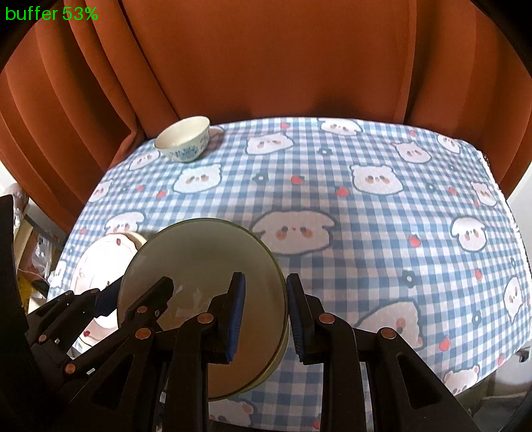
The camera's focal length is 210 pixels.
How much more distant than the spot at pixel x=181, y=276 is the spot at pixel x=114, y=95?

That's about 18.3 centimetres.

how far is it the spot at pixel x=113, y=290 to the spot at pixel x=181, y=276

Around 5.7 centimetres.

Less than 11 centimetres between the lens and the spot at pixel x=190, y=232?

Nope.

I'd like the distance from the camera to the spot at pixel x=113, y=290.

Approximately 11.7 centimetres.

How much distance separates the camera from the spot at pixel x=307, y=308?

The spot at pixel x=307, y=308 sits about 8.4 centimetres away.

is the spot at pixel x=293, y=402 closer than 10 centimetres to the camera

Nope.

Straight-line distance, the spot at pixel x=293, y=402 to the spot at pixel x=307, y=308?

About 17.6 centimetres apart.

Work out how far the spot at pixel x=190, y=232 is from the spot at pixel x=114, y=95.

It's about 50.9 centimetres.

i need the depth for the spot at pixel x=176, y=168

Estimated at 40.5 centimetres.

